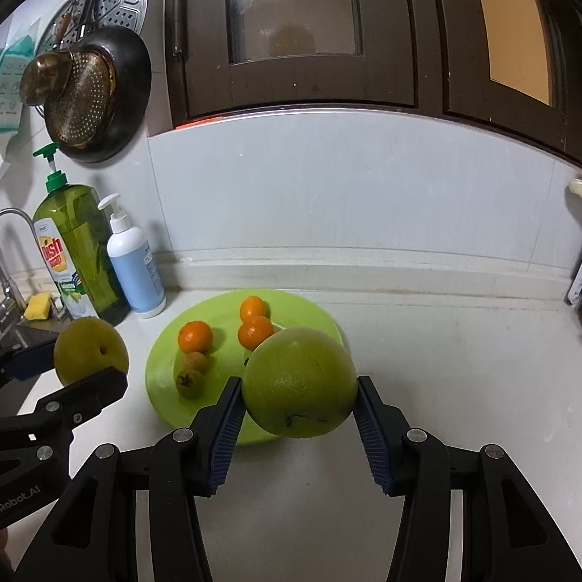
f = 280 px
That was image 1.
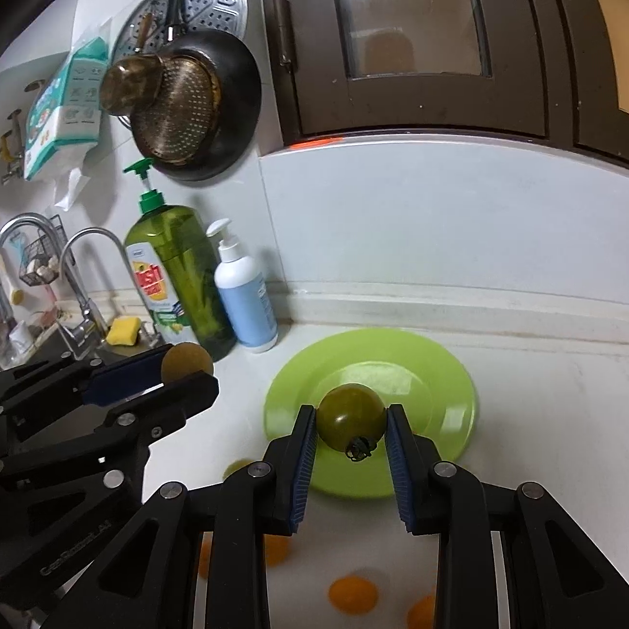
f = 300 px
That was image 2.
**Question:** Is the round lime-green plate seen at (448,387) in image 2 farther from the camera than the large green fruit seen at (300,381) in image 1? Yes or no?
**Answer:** Yes.

